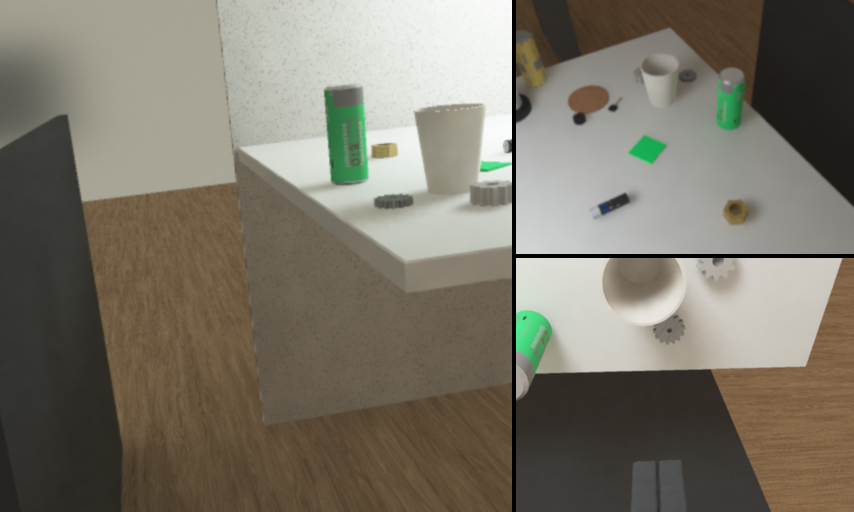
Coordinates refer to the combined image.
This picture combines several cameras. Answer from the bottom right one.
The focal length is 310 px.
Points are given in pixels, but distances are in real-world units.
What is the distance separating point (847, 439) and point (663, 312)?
166.3cm

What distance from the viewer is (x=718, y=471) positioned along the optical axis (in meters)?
0.771

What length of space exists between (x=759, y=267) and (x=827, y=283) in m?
0.104

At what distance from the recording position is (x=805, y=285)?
0.439 meters

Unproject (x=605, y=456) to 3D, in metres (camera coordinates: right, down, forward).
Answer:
(-0.203, 0.182, 0.780)

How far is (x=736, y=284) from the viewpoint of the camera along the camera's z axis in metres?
0.421

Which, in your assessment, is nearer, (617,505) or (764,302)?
(764,302)

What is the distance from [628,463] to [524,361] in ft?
1.663

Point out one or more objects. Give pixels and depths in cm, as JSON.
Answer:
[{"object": "gear", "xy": [715, 267], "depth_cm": 38.4}]

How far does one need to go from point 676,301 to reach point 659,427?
60.3 centimetres

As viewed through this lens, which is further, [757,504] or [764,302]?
[757,504]

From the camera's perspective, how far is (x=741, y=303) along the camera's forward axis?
438 millimetres

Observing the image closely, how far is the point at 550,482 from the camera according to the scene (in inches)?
27.69

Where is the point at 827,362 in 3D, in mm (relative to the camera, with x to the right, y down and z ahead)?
(611, -95, 1379)

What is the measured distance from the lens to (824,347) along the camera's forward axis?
52.35 inches

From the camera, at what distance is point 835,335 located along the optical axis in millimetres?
1304

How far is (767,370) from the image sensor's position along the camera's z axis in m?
1.352
